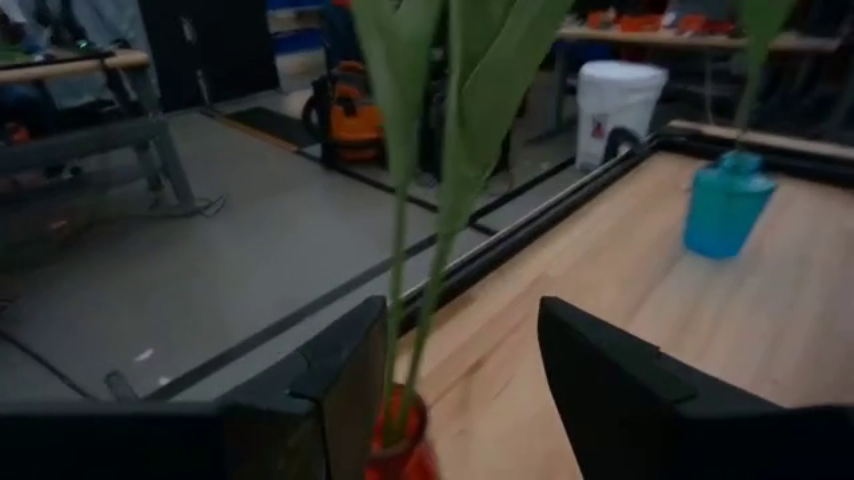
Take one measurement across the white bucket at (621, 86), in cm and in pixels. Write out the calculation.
Physical size ≈ 37.1 cm
Edges: (579, 115), (651, 115)
Size in pixels = 651 - 579 = 72 px
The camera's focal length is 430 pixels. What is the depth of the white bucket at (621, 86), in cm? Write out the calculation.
Depth = focal length · physical size / size in pixels = 430 · 37.1 / 72 = 221.6 cm
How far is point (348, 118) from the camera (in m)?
2.65
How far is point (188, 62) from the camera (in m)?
3.89
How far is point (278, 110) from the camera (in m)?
4.03
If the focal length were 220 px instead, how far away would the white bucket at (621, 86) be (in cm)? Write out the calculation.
Depth = focal length · physical size / size in pixels = 220 · 37.1 / 72 = 113.4 cm
